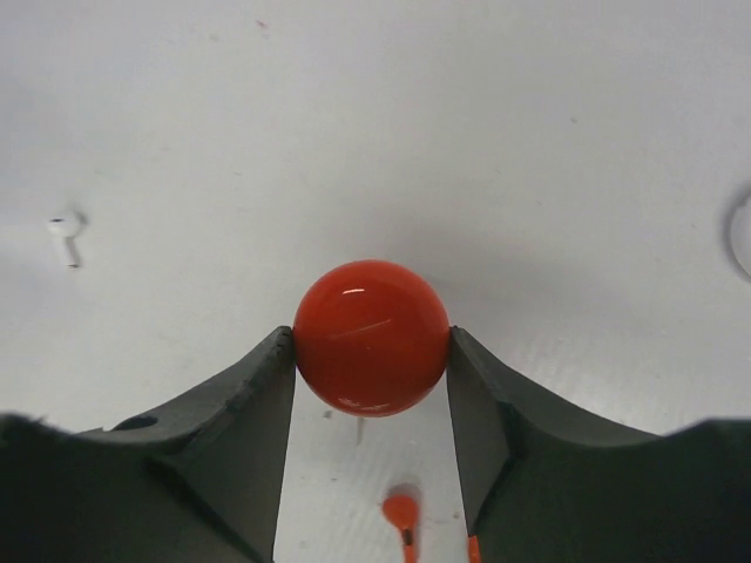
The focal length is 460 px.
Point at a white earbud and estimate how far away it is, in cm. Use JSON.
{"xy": [66, 223], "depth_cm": 24.5}
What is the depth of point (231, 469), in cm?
8.1
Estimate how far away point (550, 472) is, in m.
0.063
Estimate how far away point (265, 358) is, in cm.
11.3
